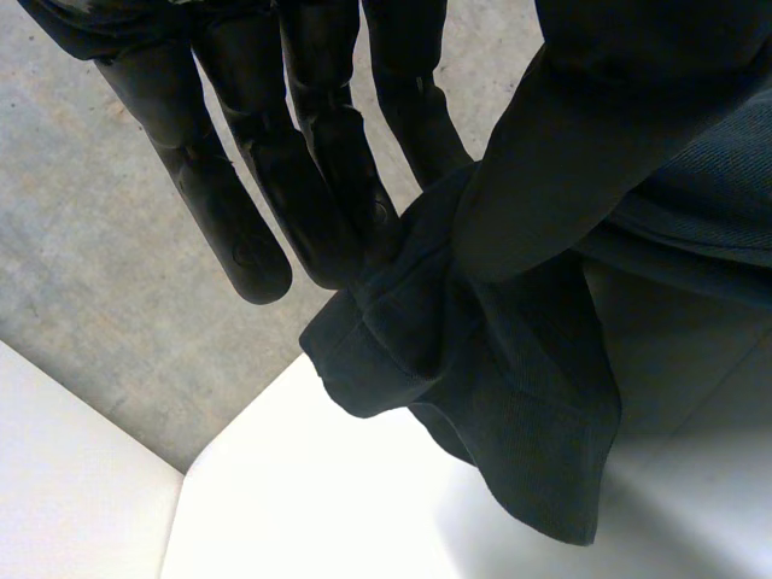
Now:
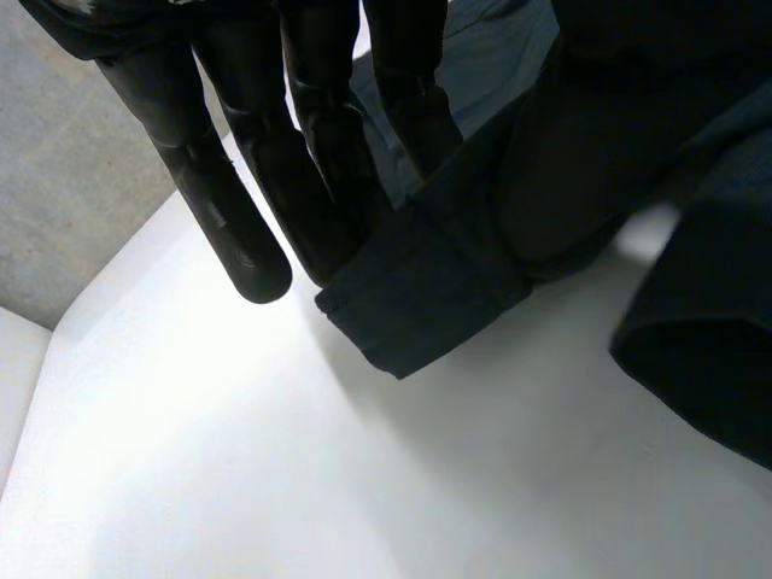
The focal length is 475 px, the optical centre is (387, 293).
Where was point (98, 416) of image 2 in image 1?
[228, 550]
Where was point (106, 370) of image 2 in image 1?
[234, 512]
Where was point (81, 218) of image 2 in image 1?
[219, 386]
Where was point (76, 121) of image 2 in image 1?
[229, 318]
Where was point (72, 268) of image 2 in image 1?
[206, 424]
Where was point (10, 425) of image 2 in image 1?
[156, 552]
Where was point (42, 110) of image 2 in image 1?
[209, 312]
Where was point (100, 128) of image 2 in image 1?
[243, 323]
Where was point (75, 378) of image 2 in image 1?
[208, 516]
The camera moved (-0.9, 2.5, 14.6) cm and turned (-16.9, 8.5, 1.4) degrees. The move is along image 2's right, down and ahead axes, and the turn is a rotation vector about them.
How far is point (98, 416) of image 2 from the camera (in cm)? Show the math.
In image 1: (228, 550)
Lens distortion: small
Corrected for the turn = (228, 550) rotated by (16.9, -8.5, -1.4) degrees = (172, 403)
Shift in x = 172 - 98 = 74 px
Pixels from centre = 172 - 387 = -215 px
Depth = (focal length · move right - pixels from centre · move ahead) / shift = (475 · (-0.9) - (-215) · 14.6) / 74 = (-427.5 - (-3139)) / 74 = 2711.5 / 74 = 36.6 cm
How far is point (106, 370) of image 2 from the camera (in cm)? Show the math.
In image 1: (234, 512)
Lens distortion: small
Corrected for the turn = (234, 512) rotated by (16.9, -8.5, -1.4) degrees = (173, 370)
Shift in x = 173 - 106 = 67 px
Pixels from centre = 173 - 387 = -214 px
Depth = (focal length · move right - pixels from centre · move ahead) / shift = (475 · (-0.9) - (-214) · 14.6) / 67 = (-427.5 - (-3124.4)) / 67 = 2696.9 / 67 = 40.3 cm
